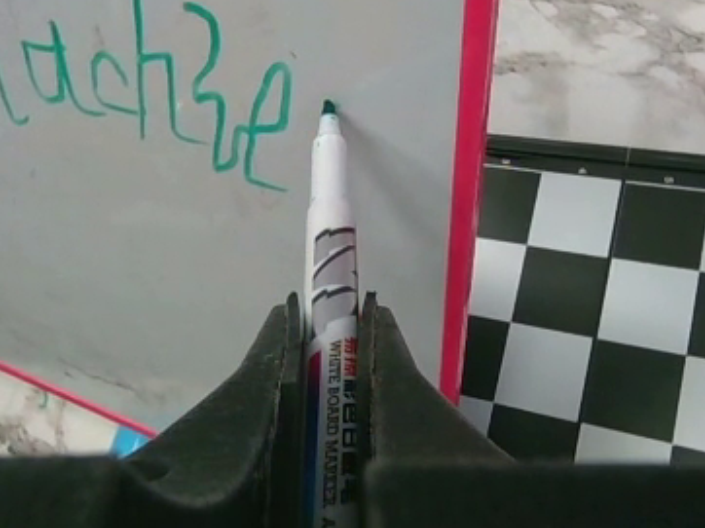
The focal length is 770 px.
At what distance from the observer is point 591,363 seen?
0.322m

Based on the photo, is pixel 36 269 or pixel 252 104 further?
pixel 36 269

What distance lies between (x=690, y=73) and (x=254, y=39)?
261 mm

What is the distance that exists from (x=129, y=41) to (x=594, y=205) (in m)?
0.221

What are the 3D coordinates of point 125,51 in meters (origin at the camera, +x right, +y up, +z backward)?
(-0.059, 0.055, -0.198)

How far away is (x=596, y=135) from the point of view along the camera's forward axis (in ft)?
1.202

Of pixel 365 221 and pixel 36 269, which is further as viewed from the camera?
pixel 36 269

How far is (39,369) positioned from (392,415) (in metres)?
0.317

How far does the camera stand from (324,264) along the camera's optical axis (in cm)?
14.2

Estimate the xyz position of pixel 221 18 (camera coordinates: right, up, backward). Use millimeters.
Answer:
(-31, 57, -177)

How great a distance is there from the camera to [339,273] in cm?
14.1

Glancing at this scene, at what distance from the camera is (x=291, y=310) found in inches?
5.50

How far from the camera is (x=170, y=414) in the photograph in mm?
338

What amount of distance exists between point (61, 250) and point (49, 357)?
0.301 ft

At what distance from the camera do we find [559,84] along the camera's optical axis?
0.380 meters

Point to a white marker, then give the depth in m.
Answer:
(330, 242), 0.145 m

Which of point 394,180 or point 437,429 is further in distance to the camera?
point 394,180

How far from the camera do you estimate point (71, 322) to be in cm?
32.2
